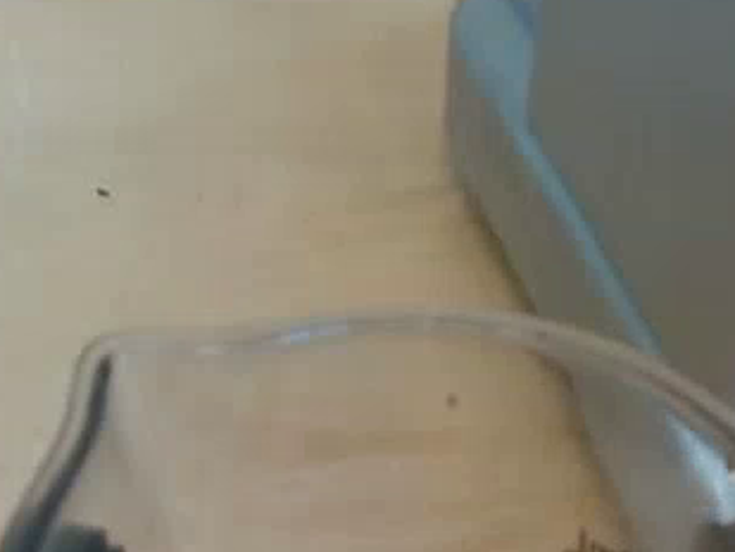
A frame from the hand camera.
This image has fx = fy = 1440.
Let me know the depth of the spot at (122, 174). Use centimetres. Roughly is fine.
Depth: 39 centimetres.

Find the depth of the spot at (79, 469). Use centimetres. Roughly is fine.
Roughly 10 centimetres.

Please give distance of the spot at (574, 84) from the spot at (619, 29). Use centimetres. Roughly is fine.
Best guess: 3 centimetres.

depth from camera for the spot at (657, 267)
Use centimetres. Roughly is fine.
It's about 26 centimetres away.

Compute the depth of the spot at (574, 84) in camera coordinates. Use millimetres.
It's about 288 millimetres away.

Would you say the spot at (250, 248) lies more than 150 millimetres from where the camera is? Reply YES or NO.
YES

